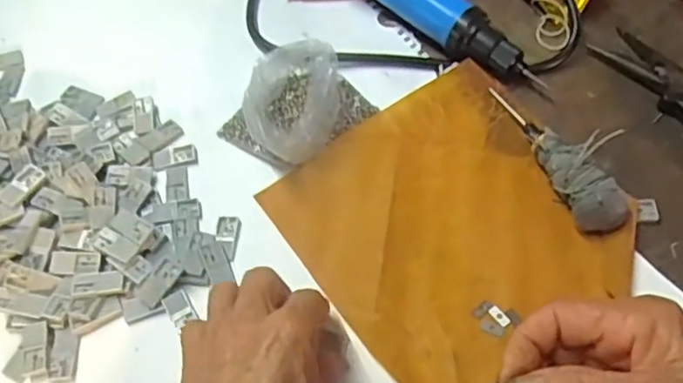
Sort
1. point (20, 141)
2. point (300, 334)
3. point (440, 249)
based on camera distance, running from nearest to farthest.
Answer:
point (300, 334)
point (440, 249)
point (20, 141)

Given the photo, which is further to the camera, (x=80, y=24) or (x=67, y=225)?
(x=80, y=24)

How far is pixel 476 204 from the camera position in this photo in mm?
364

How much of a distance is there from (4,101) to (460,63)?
0.317 m

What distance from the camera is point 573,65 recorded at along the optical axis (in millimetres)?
425

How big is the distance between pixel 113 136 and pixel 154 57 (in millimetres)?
85

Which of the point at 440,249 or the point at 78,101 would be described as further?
the point at 78,101

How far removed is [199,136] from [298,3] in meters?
0.140

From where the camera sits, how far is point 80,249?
1.164ft

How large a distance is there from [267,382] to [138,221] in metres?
0.168

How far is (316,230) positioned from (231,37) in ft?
0.596

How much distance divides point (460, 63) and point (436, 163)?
0.269 ft

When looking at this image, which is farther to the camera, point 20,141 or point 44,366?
point 20,141

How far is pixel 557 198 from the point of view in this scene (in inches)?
14.29

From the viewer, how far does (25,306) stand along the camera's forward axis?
13.36 inches

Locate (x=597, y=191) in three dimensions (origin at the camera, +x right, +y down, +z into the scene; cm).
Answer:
(13.9, 0.0, 33.2)

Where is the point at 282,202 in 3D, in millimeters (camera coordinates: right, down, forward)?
(-36, 7, 377)

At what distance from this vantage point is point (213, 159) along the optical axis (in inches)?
15.68

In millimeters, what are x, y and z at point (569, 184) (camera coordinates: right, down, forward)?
(129, -4, 346)

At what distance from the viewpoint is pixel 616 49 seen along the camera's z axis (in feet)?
1.408

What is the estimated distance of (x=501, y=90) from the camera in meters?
0.411

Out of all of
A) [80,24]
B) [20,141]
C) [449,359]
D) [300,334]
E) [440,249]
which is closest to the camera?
[300,334]

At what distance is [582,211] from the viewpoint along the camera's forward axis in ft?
1.111
